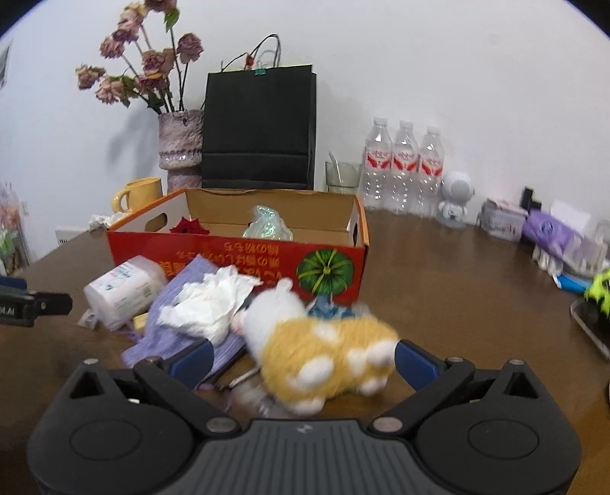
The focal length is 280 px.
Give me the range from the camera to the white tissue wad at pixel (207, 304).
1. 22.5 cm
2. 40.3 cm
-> 1. 22.5 cm
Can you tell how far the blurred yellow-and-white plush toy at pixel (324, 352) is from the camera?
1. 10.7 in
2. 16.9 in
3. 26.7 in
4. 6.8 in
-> 4. 6.8 in
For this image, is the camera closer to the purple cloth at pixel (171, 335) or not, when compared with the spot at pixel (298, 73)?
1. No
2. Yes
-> 2. Yes
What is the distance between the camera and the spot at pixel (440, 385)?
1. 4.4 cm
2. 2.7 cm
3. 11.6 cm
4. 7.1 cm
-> 4. 7.1 cm
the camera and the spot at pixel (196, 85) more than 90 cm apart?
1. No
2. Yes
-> 1. No
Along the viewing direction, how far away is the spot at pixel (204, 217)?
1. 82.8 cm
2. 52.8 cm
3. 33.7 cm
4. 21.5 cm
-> 2. 52.8 cm
